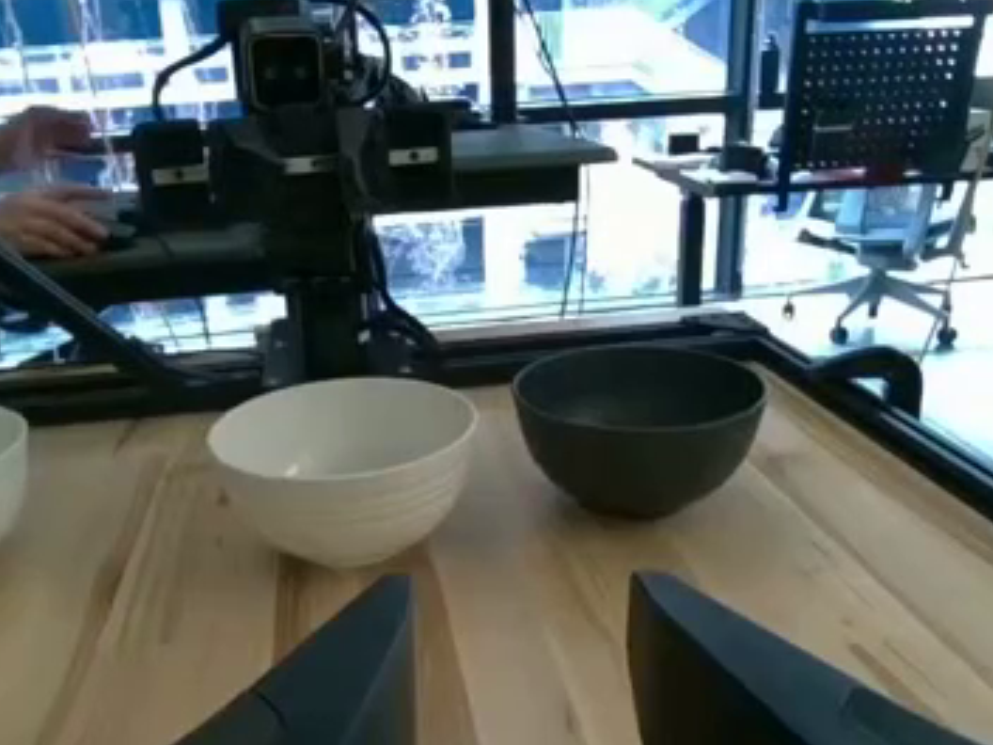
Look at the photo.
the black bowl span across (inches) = 5
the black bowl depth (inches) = 20
